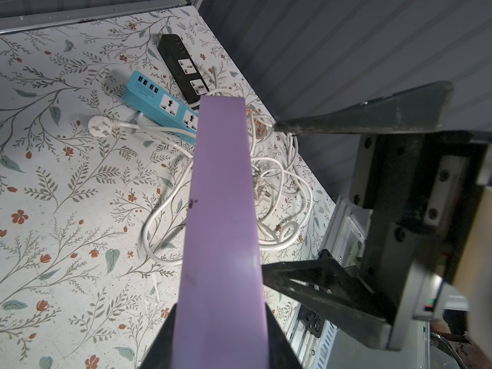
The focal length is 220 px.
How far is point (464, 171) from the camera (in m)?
0.107
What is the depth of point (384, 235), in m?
0.141
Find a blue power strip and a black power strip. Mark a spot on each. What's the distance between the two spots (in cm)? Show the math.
Blue power strip: pixel (145, 95), depth ~ 38.8 cm
Black power strip: pixel (177, 58), depth ~ 47.0 cm
Difference across the image ~ 11.8 cm
Depth difference = 47.0 - 38.8 = 8.2 cm
Distance = sqrt(difference across the image**2 + depth difference**2) = sqrt(11.8**2 + 8.2**2) = 14.4 cm
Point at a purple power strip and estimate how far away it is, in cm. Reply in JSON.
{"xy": [219, 347], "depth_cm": 6.6}
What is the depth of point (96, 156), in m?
0.352
